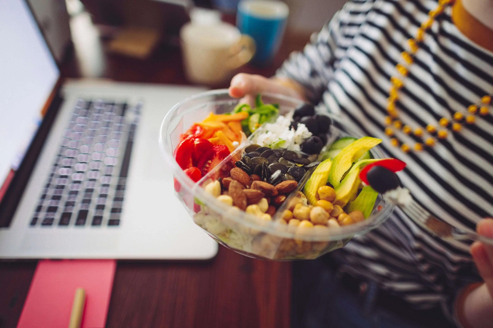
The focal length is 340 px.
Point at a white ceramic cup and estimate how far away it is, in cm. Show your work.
Position in the image: (213, 51)
Endpoints: (182, 54), (254, 46)
Apparent size = sqrt((254 - 182)^2 + (54 - 46)^2) = 72 px
Real size: about 12.8 cm
Distance = focal length * real size / apparent size = 340 * 12.8 / 72 = 60.4 cm
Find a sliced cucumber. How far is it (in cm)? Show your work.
Position in the image: (341, 145)
Endpoints: (328, 148), (369, 151)
Apparent size = sqrt((369 - 328)^2 + (151 - 148)^2) = 41 px
Real size: about 4.3 cm
Distance = focal length * real size / apparent size = 340 * 4.3 / 41 = 35.7 cm
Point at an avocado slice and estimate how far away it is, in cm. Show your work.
Position in the image: (350, 157)
Endpoints: (329, 178), (371, 136)
Apparent size = sqrt((371 - 329)^2 + (178 - 136)^2) = 59 px
Real size: about 5.7 cm
Distance = focal length * real size / apparent size = 340 * 5.7 / 59 = 32.8 cm
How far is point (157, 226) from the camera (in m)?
0.375
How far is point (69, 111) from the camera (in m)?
0.489
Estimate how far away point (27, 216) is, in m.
0.363
